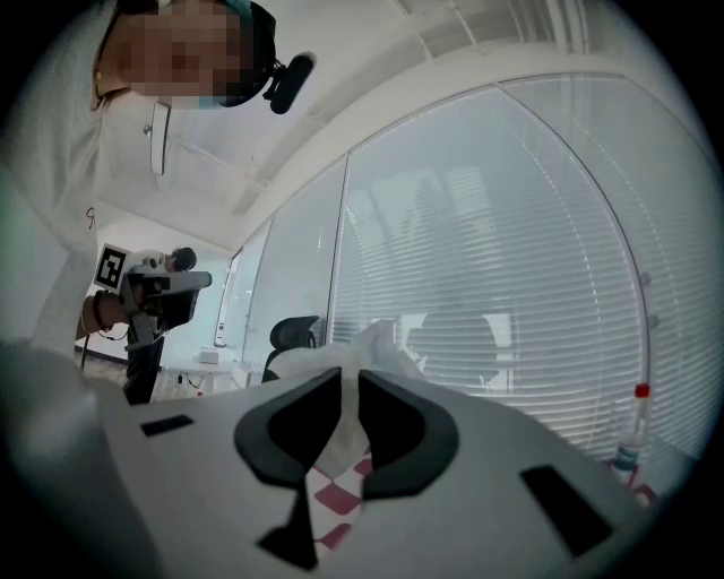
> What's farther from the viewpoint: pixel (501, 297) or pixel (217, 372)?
pixel (217, 372)
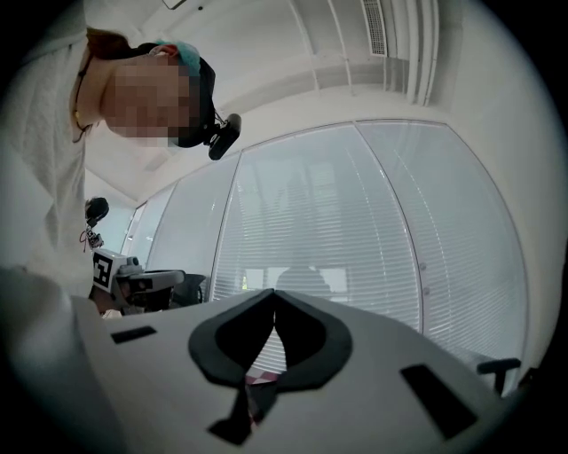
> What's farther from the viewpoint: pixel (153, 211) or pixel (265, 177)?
pixel (153, 211)
